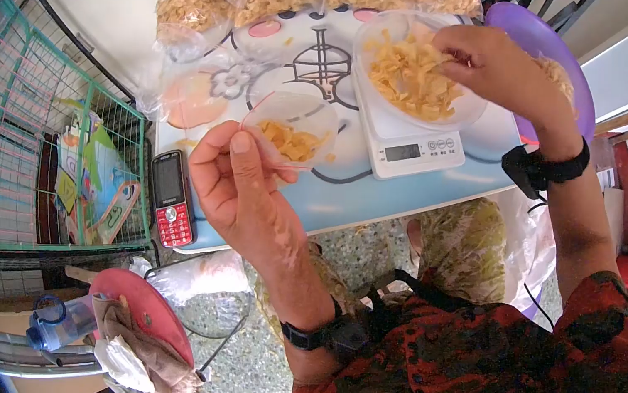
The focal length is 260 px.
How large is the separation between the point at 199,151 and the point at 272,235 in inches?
3.31

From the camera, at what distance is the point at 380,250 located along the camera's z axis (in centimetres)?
82.2

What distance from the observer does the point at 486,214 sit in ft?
1.07

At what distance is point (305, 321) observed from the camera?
240mm

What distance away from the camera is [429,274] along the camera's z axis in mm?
407

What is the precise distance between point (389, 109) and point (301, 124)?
98 mm

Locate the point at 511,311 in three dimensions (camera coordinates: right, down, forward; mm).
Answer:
(238, 149, 222)

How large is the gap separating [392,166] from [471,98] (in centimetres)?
14.5

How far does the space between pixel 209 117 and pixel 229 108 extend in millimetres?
30

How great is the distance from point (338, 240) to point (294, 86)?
0.58m

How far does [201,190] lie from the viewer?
0.611 ft

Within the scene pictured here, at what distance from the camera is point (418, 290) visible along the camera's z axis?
1.391 feet

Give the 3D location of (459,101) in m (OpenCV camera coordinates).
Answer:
(0.183, -0.121, 0.271)

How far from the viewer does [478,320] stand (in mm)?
238

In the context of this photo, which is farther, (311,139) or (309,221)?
(309,221)

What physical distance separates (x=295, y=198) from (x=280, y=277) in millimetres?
124

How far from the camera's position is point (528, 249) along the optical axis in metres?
0.32

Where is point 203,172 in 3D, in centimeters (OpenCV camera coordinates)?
(-8.7, -1.8, 18.7)

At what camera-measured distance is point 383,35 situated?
10.34 inches
